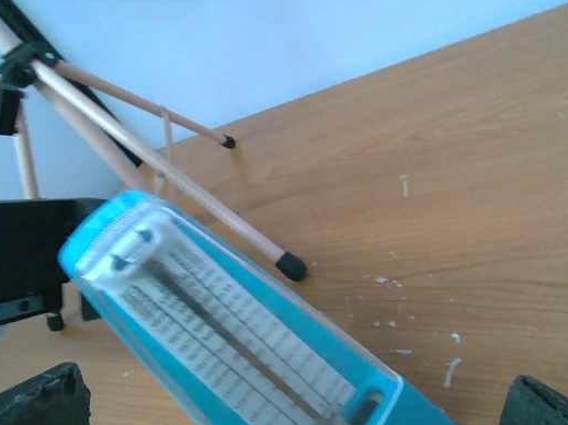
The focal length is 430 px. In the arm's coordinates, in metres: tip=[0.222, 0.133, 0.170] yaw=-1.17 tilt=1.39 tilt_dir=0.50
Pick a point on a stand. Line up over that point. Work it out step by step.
Stand: pixel (30, 62)
Spot straight below the gripper: below the picture
Error right in the picture ≈ -0.224 m
Error up in the picture ≈ 0.342 m
Picture right, in the arm's axes = (cos(yaw), sin(yaw)) = (cos(-1.17), sin(-1.17)) = (0.390, -0.921)
Picture up, in the arm's axes = (-sin(yaw), cos(yaw)) = (0.921, 0.390)
Move = error right × picture right + error up × picture up = -0.224 × (0.390, -0.921) + 0.342 × (0.921, 0.390) = (0.228, 0.340) m
New position = tip + move = (0.222, 0.133) + (0.228, 0.340) = (0.450, 0.473) m
Distance to move = √(0.228² + 0.340²) = 0.409 m
Lined up already (within 0.02 m)? 0.409 ≥ 0.02, so no
